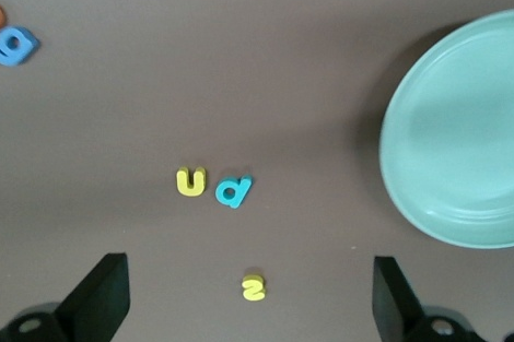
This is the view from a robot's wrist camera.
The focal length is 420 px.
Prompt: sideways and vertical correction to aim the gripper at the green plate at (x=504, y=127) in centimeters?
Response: right: 19.4 centimetres and up: 2.6 centimetres

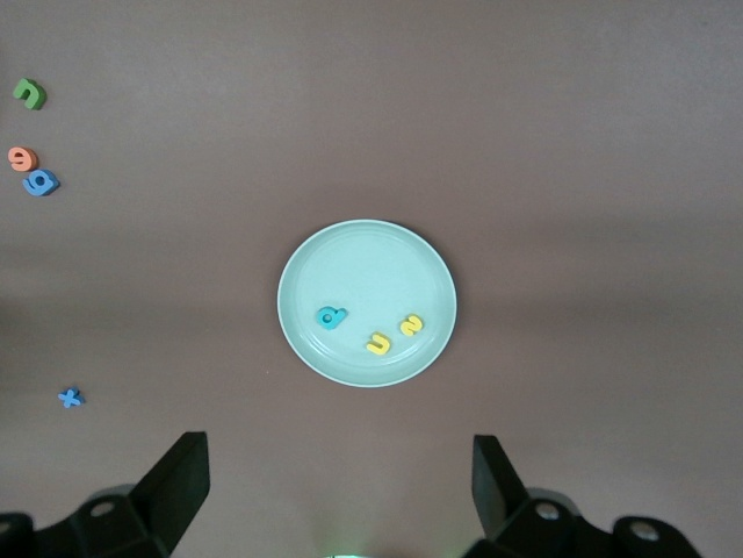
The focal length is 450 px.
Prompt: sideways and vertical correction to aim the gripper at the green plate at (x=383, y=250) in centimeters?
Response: right: 2.4 centimetres and up: 5.4 centimetres

